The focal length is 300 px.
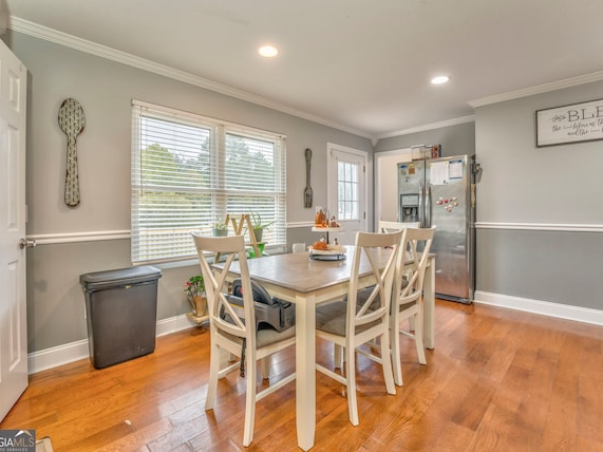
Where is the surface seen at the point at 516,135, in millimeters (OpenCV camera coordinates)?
(2523, -1058, 3507)

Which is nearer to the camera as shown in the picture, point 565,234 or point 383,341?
point 383,341

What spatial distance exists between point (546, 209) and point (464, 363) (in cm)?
221

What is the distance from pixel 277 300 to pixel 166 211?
1.70 meters

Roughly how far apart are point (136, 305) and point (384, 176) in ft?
17.0

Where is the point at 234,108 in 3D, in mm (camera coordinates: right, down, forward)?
(-740, -1312, 3385)

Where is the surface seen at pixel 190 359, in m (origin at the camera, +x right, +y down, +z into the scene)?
(-0.88, 1.06, 2.41)

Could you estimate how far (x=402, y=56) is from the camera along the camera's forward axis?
8.53 feet

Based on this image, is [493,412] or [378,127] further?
[378,127]

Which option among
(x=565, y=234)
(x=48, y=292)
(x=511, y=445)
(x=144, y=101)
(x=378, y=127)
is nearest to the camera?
(x=511, y=445)

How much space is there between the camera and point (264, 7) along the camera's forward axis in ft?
6.52

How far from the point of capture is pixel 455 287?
12.6ft

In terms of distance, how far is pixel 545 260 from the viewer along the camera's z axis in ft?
11.0

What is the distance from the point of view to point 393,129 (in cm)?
496

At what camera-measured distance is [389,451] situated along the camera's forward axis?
1454mm

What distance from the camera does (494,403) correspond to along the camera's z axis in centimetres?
181

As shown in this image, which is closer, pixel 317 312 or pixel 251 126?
pixel 317 312

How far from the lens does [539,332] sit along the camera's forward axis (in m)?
2.87

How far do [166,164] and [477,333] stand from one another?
3371 millimetres

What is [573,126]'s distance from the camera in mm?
3142

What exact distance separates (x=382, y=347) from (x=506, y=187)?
9.52 ft

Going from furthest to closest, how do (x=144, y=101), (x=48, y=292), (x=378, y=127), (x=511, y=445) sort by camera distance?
1. (x=378, y=127)
2. (x=144, y=101)
3. (x=48, y=292)
4. (x=511, y=445)

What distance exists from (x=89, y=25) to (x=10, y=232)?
1544mm
